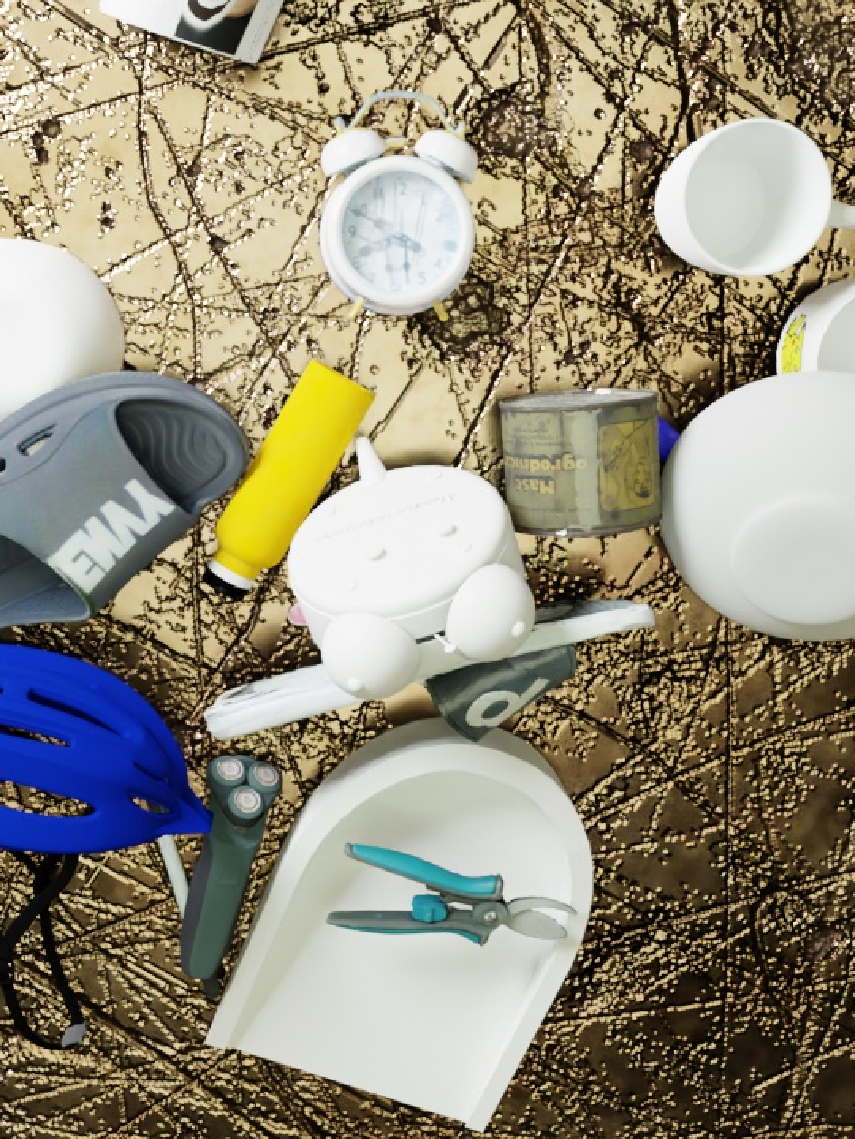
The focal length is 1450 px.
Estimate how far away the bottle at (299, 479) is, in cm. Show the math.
Edges: (344, 375), (220, 591)
Physical span parallel to the image plane ≈ 14.5 cm
Span in the image = √((344 − 220)² + (591 − 375)²) = 249 px
Depth = focal length × physical span / span in the image = 1450 × 14.5 / 249 = 84.4 cm
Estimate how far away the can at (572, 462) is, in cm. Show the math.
Edges: (501, 445), (667, 446)
Physical span parallel to the image plane ≈ 9.5 cm
Span in the image = √((667 − 501)² + (446 − 445)²) = 166 px
Depth = focal length × physical span / span in the image = 1450 × 9.5 / 166 = 83.0 cm
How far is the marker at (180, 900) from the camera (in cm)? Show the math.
Edges: (163, 836), (216, 999)
Physical span parallel to the image plane ≈ 10.7 cm
Span in the image = √((216 − 163)² + (999 − 836)²) = 171 px
Depth = focal length × physical span / span in the image = 1450 × 10.7 / 171 = 90.7 cm
